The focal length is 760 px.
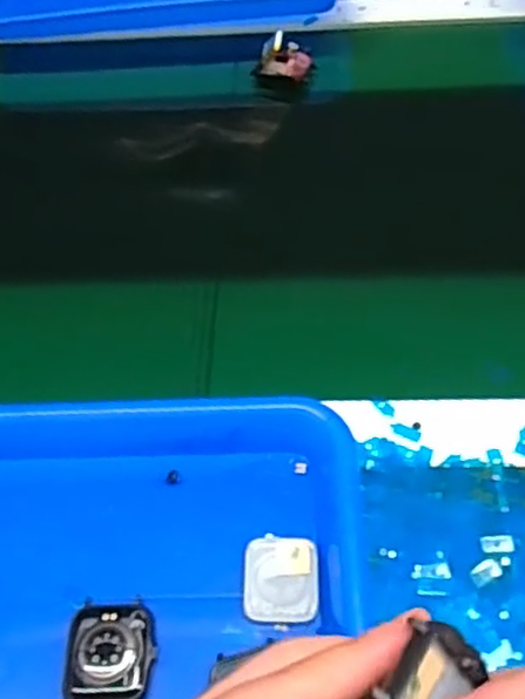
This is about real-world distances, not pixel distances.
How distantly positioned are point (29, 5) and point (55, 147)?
25.0 centimetres

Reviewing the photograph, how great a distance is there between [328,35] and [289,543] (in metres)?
0.484

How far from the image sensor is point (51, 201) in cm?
93.8

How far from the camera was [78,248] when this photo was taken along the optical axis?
0.996 m

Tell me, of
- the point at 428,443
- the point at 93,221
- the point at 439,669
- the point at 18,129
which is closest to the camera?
the point at 439,669

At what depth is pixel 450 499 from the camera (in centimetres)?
37.1

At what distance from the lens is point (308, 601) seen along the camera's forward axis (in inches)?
13.22

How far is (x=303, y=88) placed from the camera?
60.2cm

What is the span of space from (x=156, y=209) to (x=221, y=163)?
4.26 inches

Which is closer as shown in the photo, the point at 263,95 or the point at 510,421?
the point at 510,421

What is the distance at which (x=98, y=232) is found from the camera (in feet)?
3.295

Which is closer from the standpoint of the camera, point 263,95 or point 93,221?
point 263,95

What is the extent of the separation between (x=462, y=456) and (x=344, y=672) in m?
0.203

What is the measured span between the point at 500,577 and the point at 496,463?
0.059 m

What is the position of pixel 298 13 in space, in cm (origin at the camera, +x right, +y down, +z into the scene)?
(3.1, -28.7, 65.5)

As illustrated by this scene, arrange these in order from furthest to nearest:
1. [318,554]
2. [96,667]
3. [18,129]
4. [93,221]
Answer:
[93,221] → [18,129] → [318,554] → [96,667]

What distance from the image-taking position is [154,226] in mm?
1048

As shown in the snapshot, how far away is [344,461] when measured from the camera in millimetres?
357

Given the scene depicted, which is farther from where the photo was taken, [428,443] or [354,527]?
[428,443]

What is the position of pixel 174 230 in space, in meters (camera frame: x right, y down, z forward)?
(-0.124, -0.166, 1.062)

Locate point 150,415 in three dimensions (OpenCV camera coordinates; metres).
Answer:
(-0.059, 0.035, 0.395)

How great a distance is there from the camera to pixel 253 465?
39.2 cm

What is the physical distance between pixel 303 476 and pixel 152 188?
715 mm
